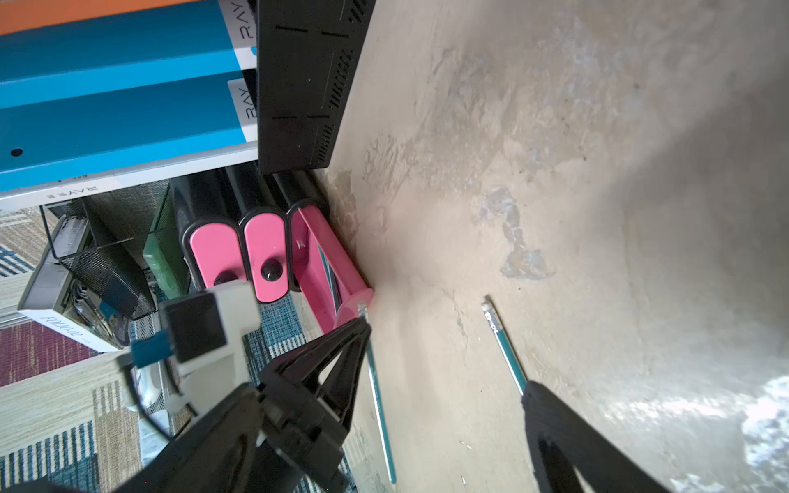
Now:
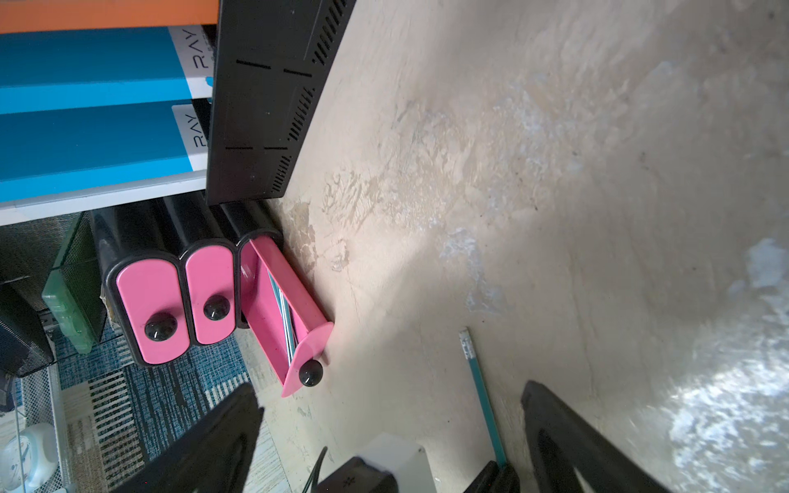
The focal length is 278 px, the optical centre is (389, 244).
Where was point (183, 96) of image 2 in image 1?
[232, 68]
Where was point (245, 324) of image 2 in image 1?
[298, 288]
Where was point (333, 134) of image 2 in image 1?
[371, 97]
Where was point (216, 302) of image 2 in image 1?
[271, 265]
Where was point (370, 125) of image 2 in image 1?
[406, 83]
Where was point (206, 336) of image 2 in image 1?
[264, 295]
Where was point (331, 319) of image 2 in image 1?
[370, 286]
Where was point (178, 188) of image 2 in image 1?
[236, 158]
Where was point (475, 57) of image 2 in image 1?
out of view
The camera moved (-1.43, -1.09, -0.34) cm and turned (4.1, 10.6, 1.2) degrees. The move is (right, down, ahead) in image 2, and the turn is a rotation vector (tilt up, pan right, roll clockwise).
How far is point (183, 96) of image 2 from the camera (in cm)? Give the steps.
In image 1: (232, 68)
Lens distortion: small, but non-square pixels can throw off triangulation
Depth by eye ≈ 22.3 cm
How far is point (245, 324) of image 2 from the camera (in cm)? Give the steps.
In image 1: (298, 288)
Lens distortion: small
With the camera's turn undone = (298, 288) rotated by (-4.1, -10.6, -1.2) degrees = (236, 316)
Parallax in x = 236 − 245 = -9 px, too small to triangulate
Depth by eye ≈ 45.7 cm
